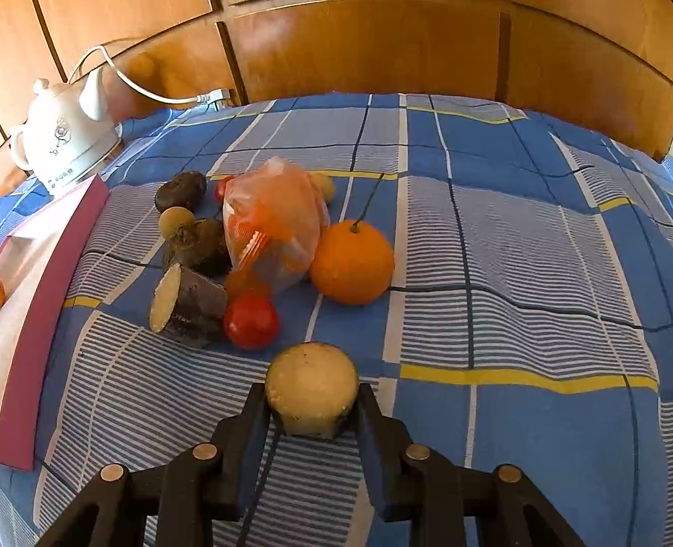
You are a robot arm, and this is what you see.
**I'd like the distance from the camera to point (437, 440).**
approximately 0.107 m

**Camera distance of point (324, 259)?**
approximately 0.143 m

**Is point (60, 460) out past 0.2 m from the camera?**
no

